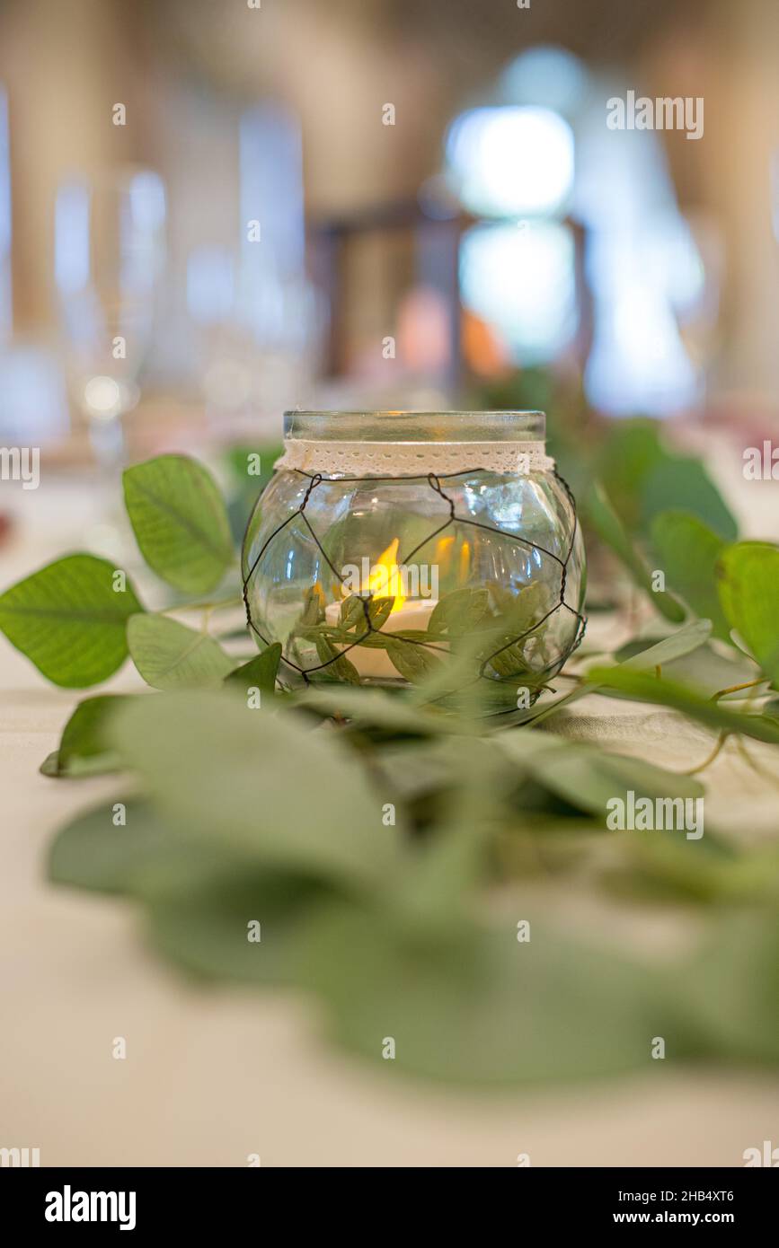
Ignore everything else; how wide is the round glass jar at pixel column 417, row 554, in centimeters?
I'd estimate 9.8 cm.
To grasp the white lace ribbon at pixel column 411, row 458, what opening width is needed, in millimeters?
Close to 9 mm.
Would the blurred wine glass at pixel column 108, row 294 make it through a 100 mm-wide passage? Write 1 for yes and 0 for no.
1
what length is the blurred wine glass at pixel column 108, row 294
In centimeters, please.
I'd say 18.1 cm.
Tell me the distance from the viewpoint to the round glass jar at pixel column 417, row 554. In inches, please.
About 21.8 in from the camera.
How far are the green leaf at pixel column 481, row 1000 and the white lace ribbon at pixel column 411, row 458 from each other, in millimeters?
About 203 mm apart.
